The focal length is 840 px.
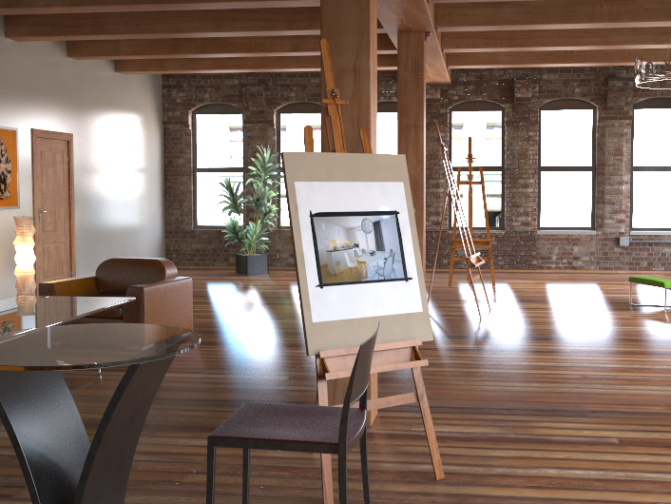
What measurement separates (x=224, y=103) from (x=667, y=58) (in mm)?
8819

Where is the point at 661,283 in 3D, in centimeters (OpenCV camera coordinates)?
(361, 35, 918)

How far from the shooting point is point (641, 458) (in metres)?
4.28

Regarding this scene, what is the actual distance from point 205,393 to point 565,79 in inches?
379

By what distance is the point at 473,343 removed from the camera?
750cm

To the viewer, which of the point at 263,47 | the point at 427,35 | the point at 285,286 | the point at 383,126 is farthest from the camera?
the point at 383,126

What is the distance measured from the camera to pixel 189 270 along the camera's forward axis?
14.4 meters

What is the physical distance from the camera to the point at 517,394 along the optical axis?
18.6 ft

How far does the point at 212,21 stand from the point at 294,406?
24.7 feet

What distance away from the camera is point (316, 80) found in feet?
46.2

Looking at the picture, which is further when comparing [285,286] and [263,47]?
[285,286]

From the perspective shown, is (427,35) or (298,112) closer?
(427,35)

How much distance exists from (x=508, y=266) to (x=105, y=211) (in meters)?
6.41

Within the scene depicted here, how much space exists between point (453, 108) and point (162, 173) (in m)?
5.10

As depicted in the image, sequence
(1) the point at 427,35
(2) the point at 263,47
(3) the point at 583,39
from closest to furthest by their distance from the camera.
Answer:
(1) the point at 427,35 → (3) the point at 583,39 → (2) the point at 263,47

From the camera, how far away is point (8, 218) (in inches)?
393

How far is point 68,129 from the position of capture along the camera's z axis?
11374 mm

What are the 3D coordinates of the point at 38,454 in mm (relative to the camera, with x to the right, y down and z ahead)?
(-893, 608, 2601)

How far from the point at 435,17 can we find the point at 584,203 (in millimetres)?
5843

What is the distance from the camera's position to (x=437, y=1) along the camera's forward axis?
25.4 ft

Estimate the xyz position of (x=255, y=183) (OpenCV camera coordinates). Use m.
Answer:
(-1.34, -1.16, 14.16)

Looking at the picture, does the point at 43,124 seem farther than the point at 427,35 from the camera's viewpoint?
Yes

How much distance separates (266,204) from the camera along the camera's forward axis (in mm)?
13746
